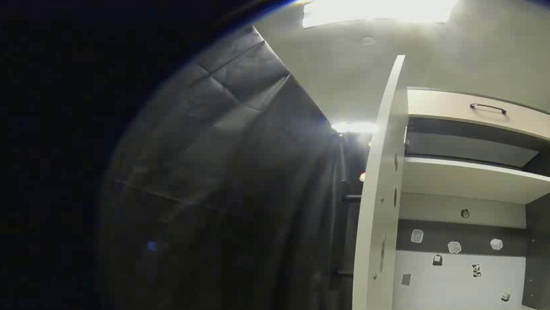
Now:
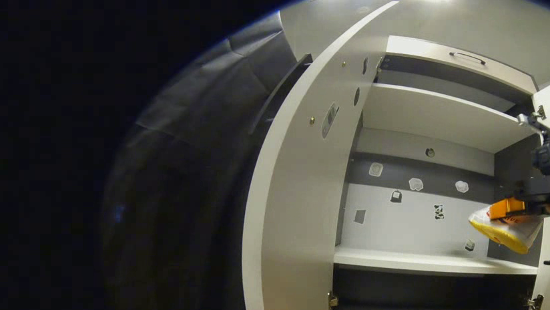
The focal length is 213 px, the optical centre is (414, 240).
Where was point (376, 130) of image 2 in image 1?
[414, 195]
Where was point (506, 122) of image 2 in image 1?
[534, 181]
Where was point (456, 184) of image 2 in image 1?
[491, 243]
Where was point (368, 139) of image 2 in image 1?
[408, 206]
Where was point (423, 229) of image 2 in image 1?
[463, 288]
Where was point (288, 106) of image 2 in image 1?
[358, 275]
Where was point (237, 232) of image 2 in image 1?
[289, 286]
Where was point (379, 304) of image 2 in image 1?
out of view
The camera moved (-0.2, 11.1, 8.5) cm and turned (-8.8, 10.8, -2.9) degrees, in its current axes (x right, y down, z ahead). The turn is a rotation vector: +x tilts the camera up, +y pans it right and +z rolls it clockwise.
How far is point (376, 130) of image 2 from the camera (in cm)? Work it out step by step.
Same point in image 1: (414, 195)
Lens distortion: too large to triangulate
Depth by eye ~ 58.9 cm
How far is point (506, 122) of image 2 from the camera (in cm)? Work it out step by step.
Same point in image 1: (534, 181)
Lens distortion: too large to triangulate
Depth by eye ~ 48.3 cm
